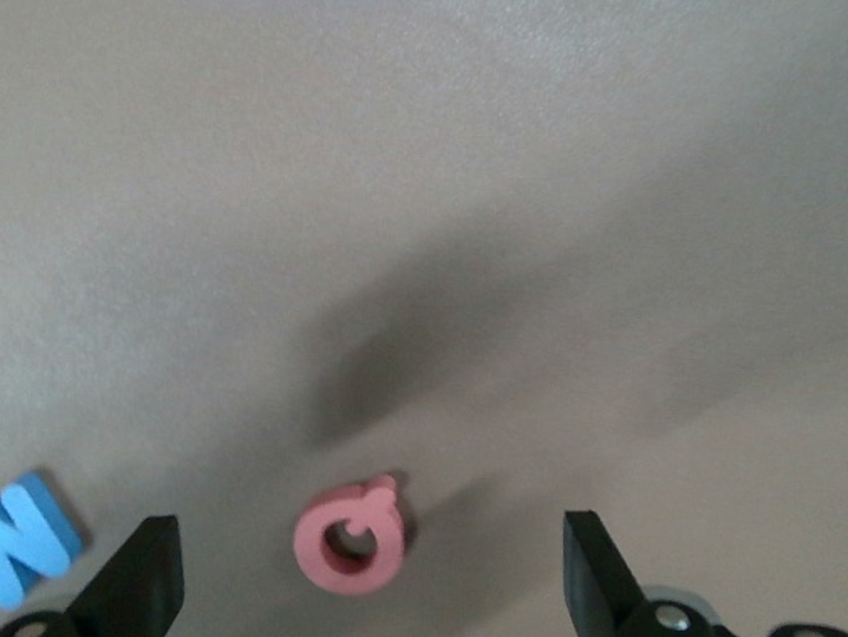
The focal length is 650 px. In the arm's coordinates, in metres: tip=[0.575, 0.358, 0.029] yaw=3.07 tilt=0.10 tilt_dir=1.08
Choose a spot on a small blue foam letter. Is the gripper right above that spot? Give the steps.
Small blue foam letter: pixel (19, 538)
Going straight down, the gripper lands at: (383, 461)
Gap right in the image ≈ -0.110 m
Gap up in the image ≈ -0.022 m
Image right, in the arm's axes = (cos(yaw), sin(yaw)) = (cos(3.07), sin(3.07)) = (-0.997, 0.072)
Image up, in the arm's axes = (-sin(yaw), cos(yaw)) = (-0.072, -0.997)
Move = gap right · image right + gap up · image up = -0.110 · (-0.997, 0.072) + (-0.022) · (-0.072, -0.997) = (0.111, 0.014) m
Goal = tip + move = (0.575, 0.358) + (0.111, 0.014) = (0.686, 0.372) m
Length of the move = √(0.111² + 0.014²) = 0.112 m
Lined up (within 0.02 m)? 0.112 ≥ 0.02, so no
